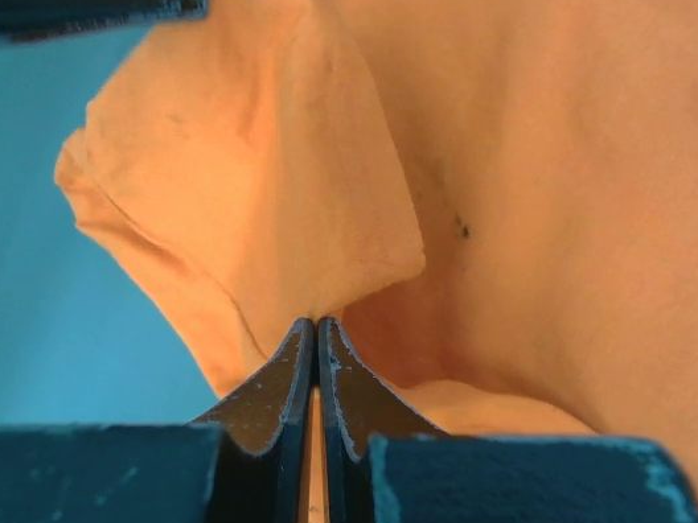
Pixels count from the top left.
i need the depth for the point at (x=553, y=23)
21.3 cm
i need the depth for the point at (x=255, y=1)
17.7 cm
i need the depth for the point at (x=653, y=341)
19.3 cm
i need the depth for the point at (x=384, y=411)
8.4 cm
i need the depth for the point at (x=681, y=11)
19.9 cm
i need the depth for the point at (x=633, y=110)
20.2 cm
